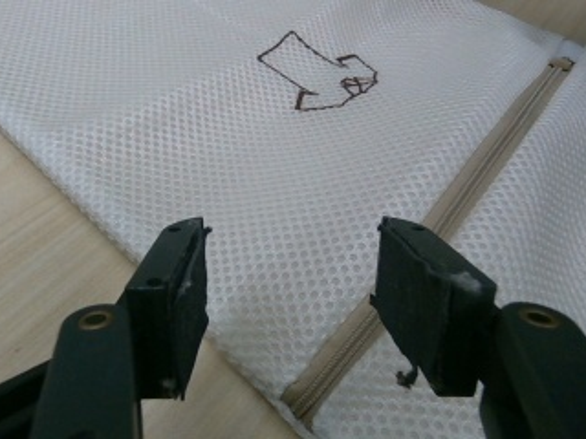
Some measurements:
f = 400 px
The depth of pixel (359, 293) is 15.6 centimeters.
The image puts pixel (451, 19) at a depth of 28.6 centimeters.
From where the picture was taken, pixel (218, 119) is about 19.5 centimeters away.
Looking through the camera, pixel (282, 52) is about 23.2 centimeters away.
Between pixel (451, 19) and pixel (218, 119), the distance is 19.5 centimeters.
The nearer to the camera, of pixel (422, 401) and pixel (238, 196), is pixel (422, 401).
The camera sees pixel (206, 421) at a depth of 12.4 centimeters.
